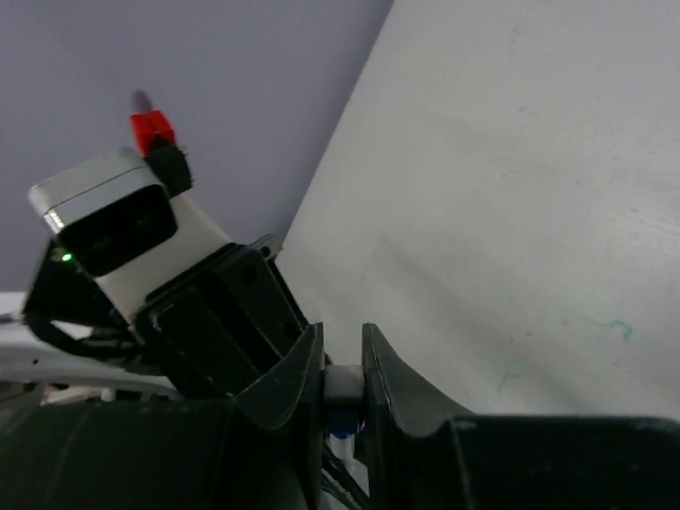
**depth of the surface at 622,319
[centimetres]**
Its depth is about 26.5 centimetres.

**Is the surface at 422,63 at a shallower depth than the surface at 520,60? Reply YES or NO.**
NO.

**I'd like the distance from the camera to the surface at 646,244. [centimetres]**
I'd estimate 26.4 centimetres.

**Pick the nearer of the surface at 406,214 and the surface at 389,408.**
The surface at 389,408 is closest.

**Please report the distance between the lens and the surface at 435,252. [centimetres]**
42.1 centimetres from the camera.

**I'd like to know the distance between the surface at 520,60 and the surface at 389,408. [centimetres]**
They're about 41.6 centimetres apart.

